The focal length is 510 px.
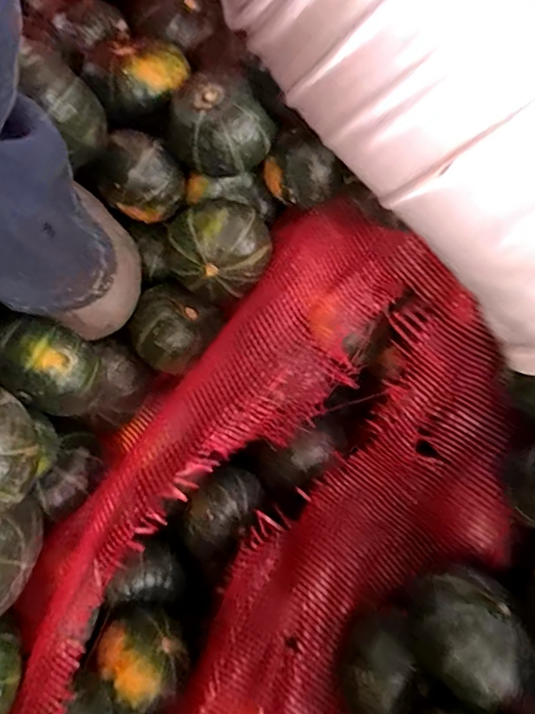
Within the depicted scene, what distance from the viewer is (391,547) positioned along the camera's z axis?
43.8cm

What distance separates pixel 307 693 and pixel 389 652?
73 millimetres

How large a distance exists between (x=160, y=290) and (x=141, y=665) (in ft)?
1.067

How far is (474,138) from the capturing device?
169mm

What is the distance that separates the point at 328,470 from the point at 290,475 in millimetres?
49

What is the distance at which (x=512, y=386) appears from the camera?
37.5 cm

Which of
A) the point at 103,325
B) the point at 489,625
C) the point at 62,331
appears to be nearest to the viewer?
the point at 489,625

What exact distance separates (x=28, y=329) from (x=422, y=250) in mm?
328

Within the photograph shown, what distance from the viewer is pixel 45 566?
1.421 feet

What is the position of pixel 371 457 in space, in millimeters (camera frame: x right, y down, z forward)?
(92, 89, 452)

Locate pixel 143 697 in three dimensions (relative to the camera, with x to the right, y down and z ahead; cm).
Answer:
(-10.3, 28.2, 42.5)

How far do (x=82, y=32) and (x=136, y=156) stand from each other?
0.495 ft

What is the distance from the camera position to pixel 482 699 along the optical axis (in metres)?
0.335

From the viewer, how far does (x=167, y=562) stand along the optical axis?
19.68 inches

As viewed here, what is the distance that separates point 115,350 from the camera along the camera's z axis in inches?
19.06

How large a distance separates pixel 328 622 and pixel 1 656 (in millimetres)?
252

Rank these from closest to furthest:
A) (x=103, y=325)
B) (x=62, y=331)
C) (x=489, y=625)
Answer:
(x=489, y=625)
(x=62, y=331)
(x=103, y=325)

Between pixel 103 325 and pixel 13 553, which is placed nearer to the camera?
pixel 13 553

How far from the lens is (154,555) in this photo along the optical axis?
498 millimetres

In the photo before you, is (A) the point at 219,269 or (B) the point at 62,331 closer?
(B) the point at 62,331

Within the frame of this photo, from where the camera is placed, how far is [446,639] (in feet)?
1.117

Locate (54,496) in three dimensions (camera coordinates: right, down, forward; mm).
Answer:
(-182, 120, 439)
